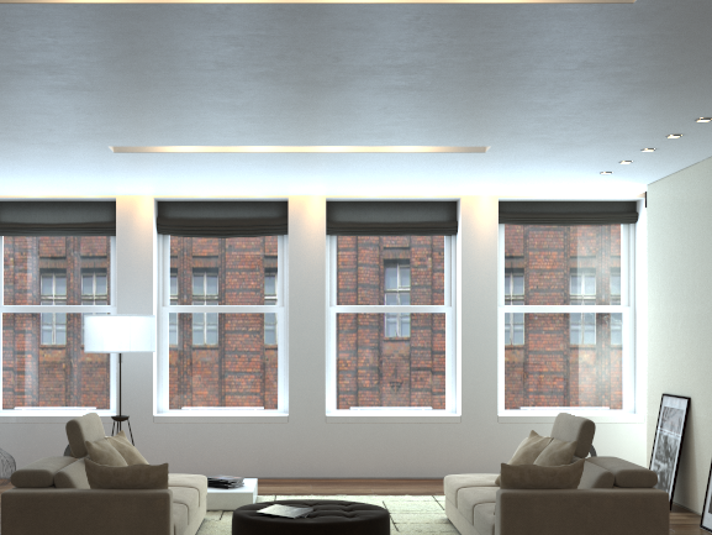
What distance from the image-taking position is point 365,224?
39.4 ft

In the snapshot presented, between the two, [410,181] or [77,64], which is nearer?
[77,64]

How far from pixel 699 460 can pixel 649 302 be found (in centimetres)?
191

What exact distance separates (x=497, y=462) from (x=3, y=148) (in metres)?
6.08

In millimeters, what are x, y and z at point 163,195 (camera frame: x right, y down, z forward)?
(-2058, -762, 11671)

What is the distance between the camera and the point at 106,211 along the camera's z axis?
469 inches

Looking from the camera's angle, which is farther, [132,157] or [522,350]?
[522,350]

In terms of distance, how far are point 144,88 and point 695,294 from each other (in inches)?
208

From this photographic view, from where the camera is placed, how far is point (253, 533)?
680 cm

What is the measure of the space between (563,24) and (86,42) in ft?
7.75

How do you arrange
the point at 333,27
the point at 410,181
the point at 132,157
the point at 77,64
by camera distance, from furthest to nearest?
1. the point at 410,181
2. the point at 132,157
3. the point at 77,64
4. the point at 333,27

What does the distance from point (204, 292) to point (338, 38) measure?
6765 millimetres

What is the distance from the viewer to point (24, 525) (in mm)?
6284

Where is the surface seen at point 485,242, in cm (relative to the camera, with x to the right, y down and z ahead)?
(138, -26, 1182)

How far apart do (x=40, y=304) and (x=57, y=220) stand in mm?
944

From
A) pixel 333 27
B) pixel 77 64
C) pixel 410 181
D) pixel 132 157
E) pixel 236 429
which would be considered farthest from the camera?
pixel 236 429

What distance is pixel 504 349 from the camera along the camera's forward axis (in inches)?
475

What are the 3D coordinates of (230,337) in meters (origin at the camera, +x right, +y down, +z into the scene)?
(-1.38, 0.77, 11.94)

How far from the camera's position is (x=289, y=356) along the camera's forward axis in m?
11.6

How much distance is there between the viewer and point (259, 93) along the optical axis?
6.76m

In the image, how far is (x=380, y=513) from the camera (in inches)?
278

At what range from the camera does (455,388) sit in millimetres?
12025

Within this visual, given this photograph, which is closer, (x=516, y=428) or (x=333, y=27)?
(x=333, y=27)
